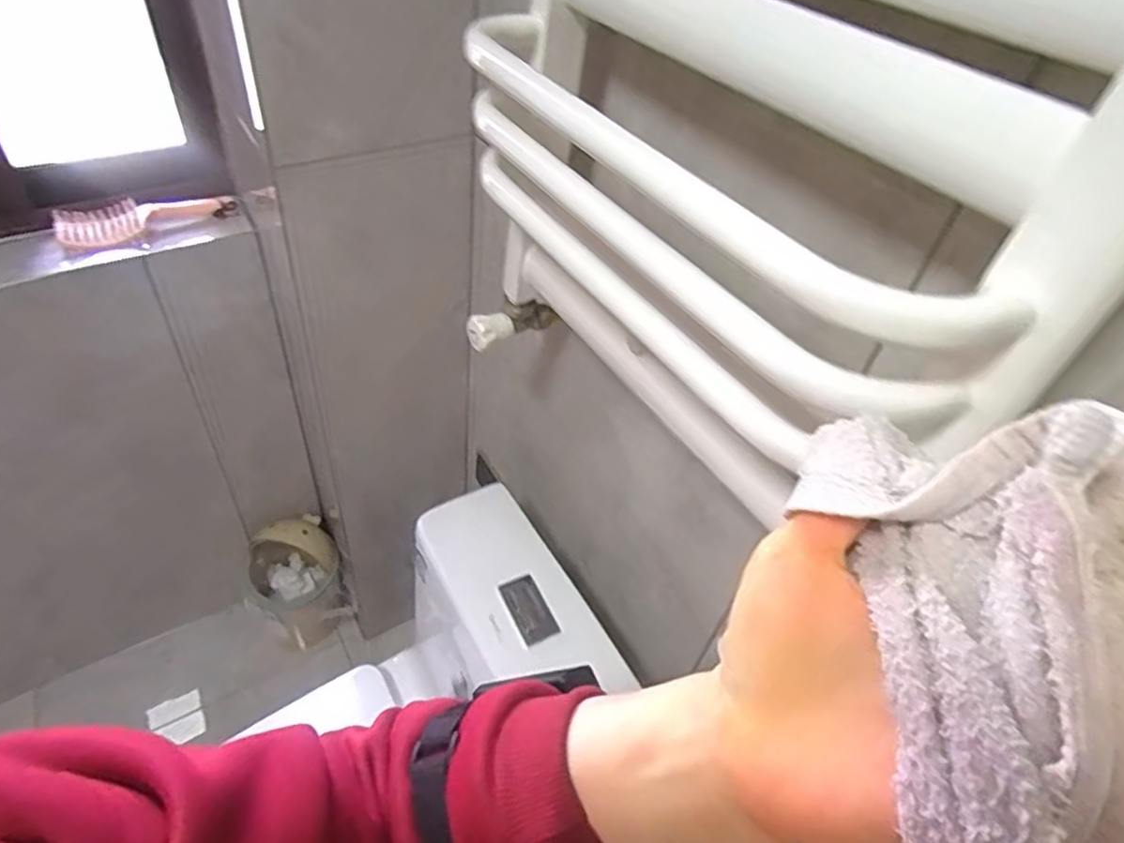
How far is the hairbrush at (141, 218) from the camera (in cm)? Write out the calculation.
Edge pixels: (53, 233), (238, 204)
Real span across the line of sight ≈ 27.2 cm
Span in pixels = √((238 - 53)² + (233 - 204)²) = 187 px
Focal length ≈ 670 px
Depth = focal length × real span / span in pixels = 670 × 27.2 / 187 = 97.5 cm
